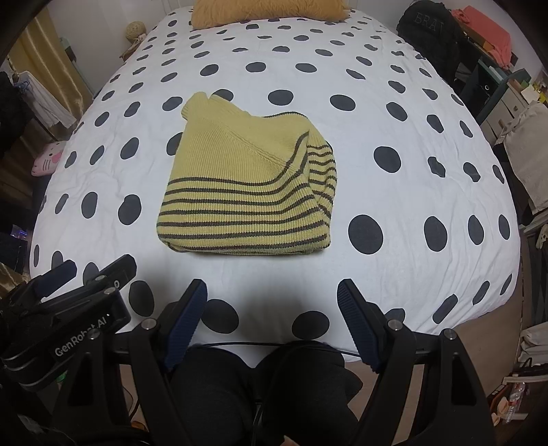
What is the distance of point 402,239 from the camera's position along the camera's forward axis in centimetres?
31.3

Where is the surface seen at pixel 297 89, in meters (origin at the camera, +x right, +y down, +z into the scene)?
(0.060, -0.342, 0.445)

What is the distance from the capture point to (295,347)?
28.5cm

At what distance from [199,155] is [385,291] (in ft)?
1.36

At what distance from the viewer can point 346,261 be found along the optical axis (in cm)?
31.3

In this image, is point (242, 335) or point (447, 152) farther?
point (447, 152)

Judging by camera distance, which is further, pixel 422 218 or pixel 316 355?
pixel 422 218

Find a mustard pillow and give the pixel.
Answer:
(267,13)

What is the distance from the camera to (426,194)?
33.6cm

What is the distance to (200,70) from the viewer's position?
1.695 ft

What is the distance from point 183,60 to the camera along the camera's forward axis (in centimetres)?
56.3

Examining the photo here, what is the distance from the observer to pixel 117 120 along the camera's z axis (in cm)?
46.8

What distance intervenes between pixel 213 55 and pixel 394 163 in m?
0.70

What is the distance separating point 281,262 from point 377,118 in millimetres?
395

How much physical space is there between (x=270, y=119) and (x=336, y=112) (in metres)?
0.15

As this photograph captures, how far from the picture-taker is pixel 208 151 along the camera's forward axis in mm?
372

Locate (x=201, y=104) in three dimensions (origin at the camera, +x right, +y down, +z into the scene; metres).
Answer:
(-0.177, -0.297, 0.432)

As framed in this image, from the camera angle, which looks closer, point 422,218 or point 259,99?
point 422,218
